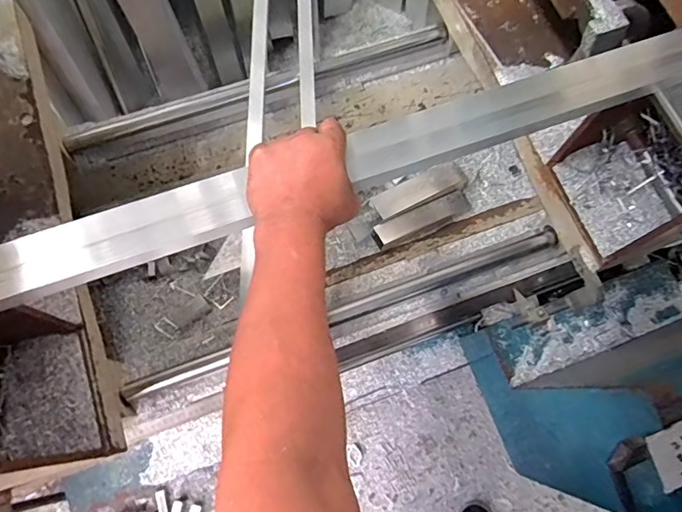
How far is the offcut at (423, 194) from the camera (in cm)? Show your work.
Endpoints: (373, 209), (463, 171)
True size ≈ 18.8 cm
Size in pixels = √((463 - 373)² + (209 - 171)²) = 98 px
Focal length ≈ 520 px
Distance = focal length · true size / size in pixels = 520 · 18.8 / 98 = 99.8 cm
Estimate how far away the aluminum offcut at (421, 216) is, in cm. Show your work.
Endpoints: (375, 240), (468, 201)
True size ≈ 19.4 cm
Size in pixels = √((468 - 375)² + (240 - 201)²) = 101 px
Distance = focal length · true size / size in pixels = 520 · 19.4 / 101 = 99.9 cm
